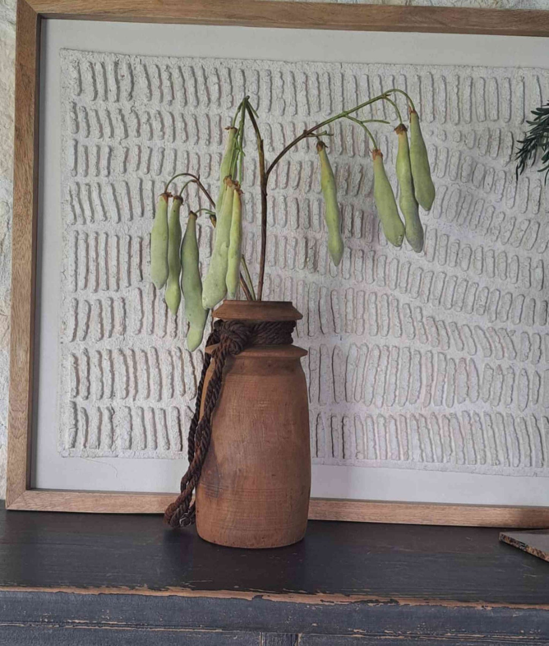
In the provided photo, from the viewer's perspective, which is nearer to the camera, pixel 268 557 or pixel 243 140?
pixel 268 557

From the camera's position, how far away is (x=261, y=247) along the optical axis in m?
0.78

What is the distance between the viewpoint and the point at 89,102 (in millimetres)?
818

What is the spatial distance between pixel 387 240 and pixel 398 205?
2.0 inches

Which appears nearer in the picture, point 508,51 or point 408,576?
point 408,576

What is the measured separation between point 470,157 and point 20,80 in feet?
1.73

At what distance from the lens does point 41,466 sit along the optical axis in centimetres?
81

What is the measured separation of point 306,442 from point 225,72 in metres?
0.44

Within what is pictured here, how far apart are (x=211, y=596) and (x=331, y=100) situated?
0.55 metres

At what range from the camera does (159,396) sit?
2.66 ft

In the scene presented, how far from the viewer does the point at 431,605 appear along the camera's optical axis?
0.55 metres

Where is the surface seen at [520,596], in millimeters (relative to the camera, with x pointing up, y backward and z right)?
(-225, -575, 202)

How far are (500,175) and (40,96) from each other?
544 mm

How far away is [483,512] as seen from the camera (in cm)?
78

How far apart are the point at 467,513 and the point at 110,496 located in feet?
1.32

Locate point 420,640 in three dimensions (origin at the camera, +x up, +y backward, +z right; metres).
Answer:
(-0.25, -0.56, 0.12)

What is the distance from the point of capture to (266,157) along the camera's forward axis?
0.81 metres

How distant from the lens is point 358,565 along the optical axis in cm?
64

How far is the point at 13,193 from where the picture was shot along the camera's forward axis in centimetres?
80

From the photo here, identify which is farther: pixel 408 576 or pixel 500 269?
pixel 500 269

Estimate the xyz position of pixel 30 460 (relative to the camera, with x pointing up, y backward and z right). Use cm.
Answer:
(-16, -80, -28)
